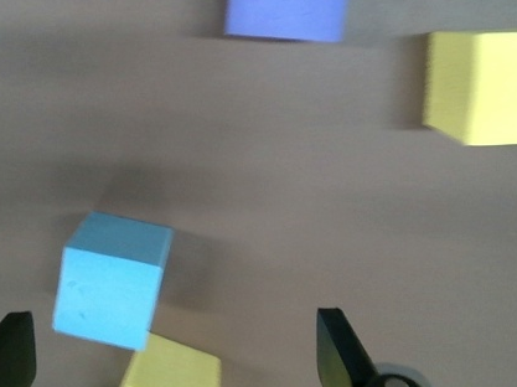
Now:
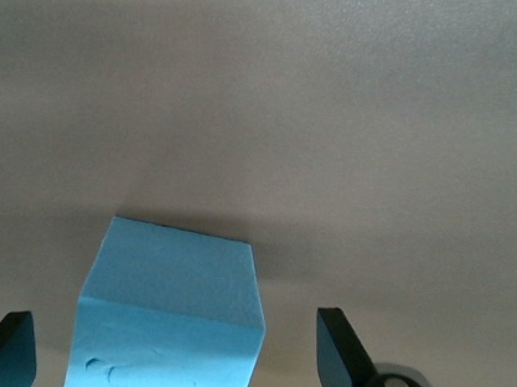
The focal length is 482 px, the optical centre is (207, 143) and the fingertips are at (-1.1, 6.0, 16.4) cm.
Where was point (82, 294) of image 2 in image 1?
[67, 246]
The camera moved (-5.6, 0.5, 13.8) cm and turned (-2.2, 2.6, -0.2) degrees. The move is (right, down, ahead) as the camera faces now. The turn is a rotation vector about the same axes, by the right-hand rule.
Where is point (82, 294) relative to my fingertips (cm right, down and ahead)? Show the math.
Same point in image 1: (67, 246)
Lens distortion: small
Corrected for the turn = (67, 246) rotated by (2.2, -2.6, 0.2) degrees = (44, 228)
Shift in y = 228 - 294 = -66 px
Pixels from centre = 228 - 143 = 85 px
Depth = (focal length * move down - pixels from centre * move ahead) / shift = (482 * 0.5 - 85 * 13.8) / (-66) = (241 - 1173) / (-66) = -932 / (-66) = 14.1 cm
Right of the camera = (x - centre x) * depth / focal length = (82 - 207) * 14.1 / 482 = -3.7 cm
Down from the camera = (y - centre y) * depth / focal length = (294 - 143) * 14.1 / 482 = 4.4 cm
Offset = (right, down, depth) - fingertips = (-3.7, 4.4, 14.1) - (-1.1, 6.0, 16.4) = (-2.6, -1.6, -2.3) cm
Between the fingers? no
